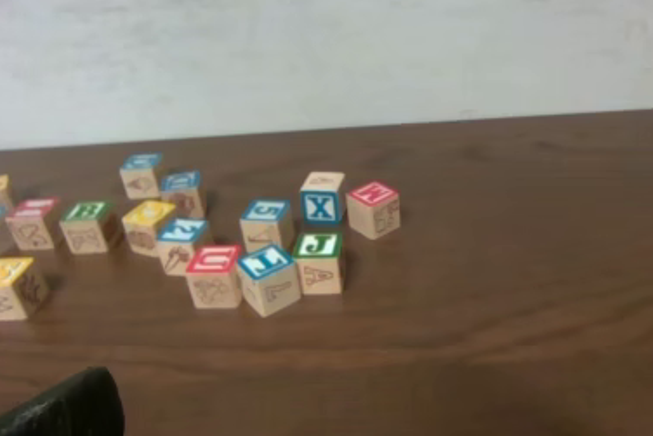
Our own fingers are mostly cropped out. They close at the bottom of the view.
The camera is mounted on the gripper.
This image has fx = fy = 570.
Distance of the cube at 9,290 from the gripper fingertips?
About 36.3 centimetres.
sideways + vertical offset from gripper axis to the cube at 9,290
Left by 25.0 centimetres, then down by 12.5 centimetres.
